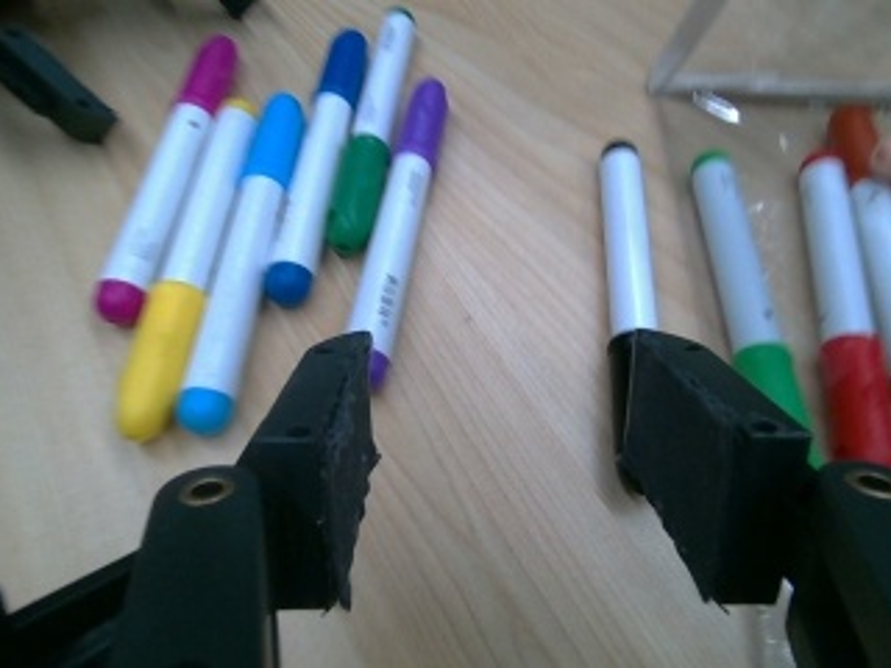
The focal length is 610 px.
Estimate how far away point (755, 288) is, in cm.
19.3
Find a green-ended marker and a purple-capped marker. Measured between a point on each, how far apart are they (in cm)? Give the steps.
Green-ended marker: pixel (764, 363), depth ≈ 17.8 cm
Purple-capped marker: pixel (391, 274), depth ≈ 18.8 cm
Difference in the image plane ≈ 11.4 cm
Depth difference = 18.8 − 17.8 = 1.0 cm
Straight-line distance = √(difference in the image plane² + depth difference²) = √(11.4² + 1.0²) = 11.4 cm
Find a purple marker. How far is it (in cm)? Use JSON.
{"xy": [137, 254], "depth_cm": 18.5}
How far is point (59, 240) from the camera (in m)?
0.204
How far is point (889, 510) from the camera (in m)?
0.062
